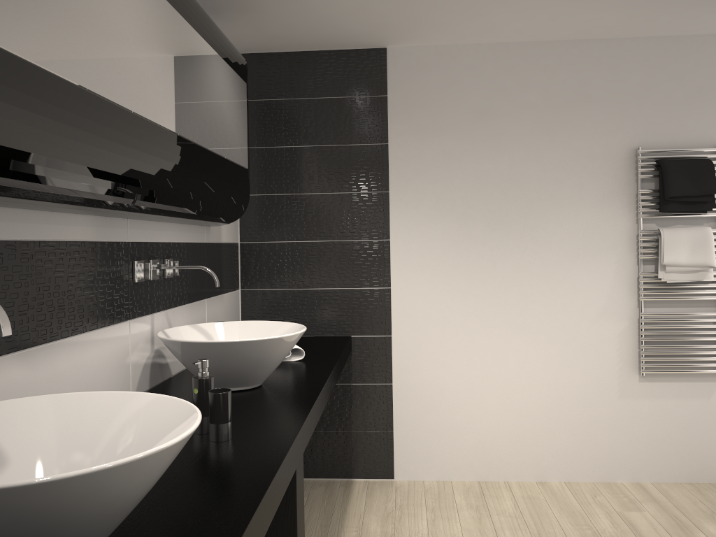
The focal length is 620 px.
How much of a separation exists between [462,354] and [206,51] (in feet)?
7.25

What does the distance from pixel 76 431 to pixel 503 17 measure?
2.77 m

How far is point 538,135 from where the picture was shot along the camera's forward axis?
11.7 feet

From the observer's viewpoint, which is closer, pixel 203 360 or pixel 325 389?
pixel 203 360

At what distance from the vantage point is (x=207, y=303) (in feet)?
10.0

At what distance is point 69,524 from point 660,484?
136 inches

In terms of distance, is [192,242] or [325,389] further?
[192,242]

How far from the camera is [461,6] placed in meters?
3.01

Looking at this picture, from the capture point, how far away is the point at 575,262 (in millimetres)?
3542

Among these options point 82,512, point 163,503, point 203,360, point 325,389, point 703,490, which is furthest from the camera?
point 703,490

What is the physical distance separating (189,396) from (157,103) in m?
1.04

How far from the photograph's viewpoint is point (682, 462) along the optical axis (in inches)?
138

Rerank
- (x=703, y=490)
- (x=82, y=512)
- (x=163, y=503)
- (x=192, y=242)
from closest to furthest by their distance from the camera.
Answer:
(x=82, y=512), (x=163, y=503), (x=192, y=242), (x=703, y=490)

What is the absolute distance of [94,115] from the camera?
4.72 ft

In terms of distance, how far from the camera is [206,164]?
2272 mm

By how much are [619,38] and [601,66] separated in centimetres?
18

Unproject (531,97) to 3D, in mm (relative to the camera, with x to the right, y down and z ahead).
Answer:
(992, -863, 3553)

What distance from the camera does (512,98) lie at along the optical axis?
356cm

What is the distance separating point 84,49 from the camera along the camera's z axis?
54.4 inches

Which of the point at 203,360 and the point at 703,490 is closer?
the point at 203,360

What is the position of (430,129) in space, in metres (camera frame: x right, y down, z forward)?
(0.42, -0.69, 3.59)

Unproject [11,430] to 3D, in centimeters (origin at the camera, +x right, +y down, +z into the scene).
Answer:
(-71, 37, 127)

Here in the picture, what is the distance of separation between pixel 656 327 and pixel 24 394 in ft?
10.3
